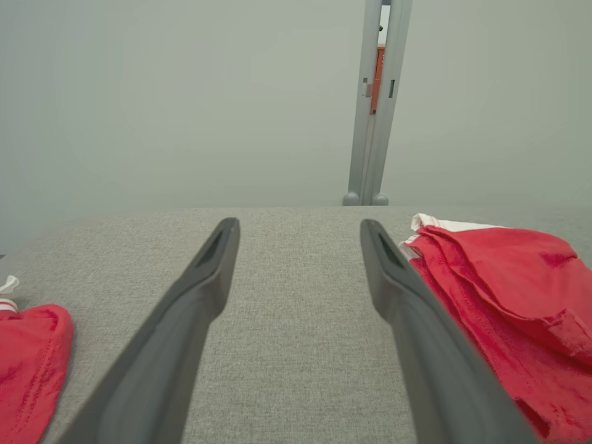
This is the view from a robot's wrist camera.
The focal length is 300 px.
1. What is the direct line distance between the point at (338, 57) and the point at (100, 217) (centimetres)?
50.9 cm.
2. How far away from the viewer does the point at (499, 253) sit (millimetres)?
238 mm.
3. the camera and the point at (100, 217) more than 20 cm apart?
Yep.
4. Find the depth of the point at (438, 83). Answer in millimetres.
604 mm.
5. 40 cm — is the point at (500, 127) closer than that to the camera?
Nope.
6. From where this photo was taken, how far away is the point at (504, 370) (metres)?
0.162 m.
